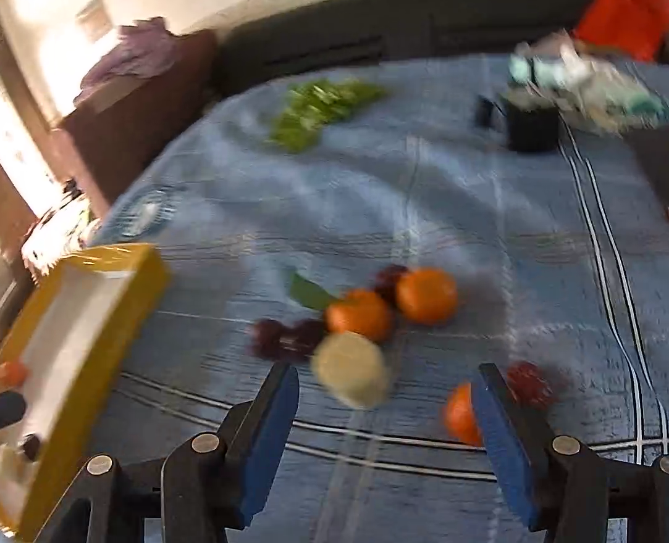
**Depth estimate for the point at column 308, row 260, please.**
about 30.9 centimetres

**Calculate the distance from the point at column 600, row 242 to the point at column 374, row 412.**
about 19.4 centimetres

**In terms of distance from the camera, does the point at column 621, row 361 exceed the point at column 311, row 23?**
no

**Which of the point at column 319, row 60 and the point at column 600, row 242 is at the front, depth-wise?**
the point at column 600, row 242

**Give the depth of the point at column 121, row 214 relative to the camera.**
about 52.0 centimetres

